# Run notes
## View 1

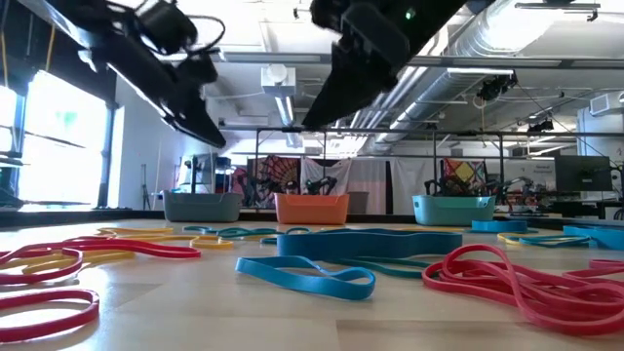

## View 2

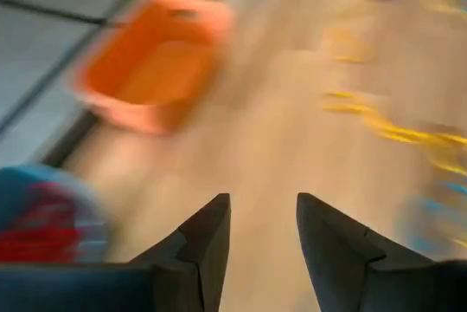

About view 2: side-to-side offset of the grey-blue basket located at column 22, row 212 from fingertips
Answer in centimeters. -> Left 19.4 centimetres
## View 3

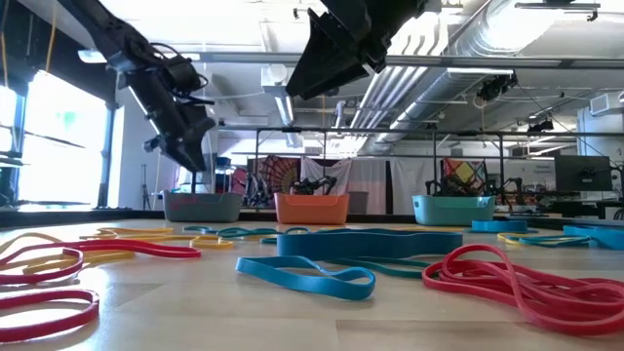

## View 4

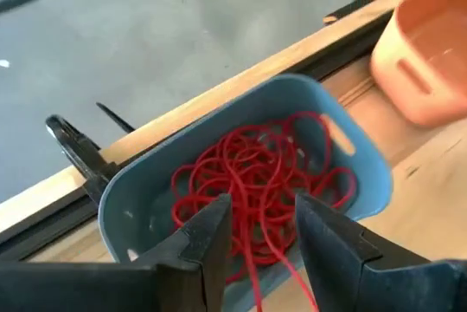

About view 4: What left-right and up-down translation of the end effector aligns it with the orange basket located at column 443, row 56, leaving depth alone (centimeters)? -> Right 18.0 centimetres, up 5.6 centimetres
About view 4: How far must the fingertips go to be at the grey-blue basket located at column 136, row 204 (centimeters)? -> 9.9 centimetres
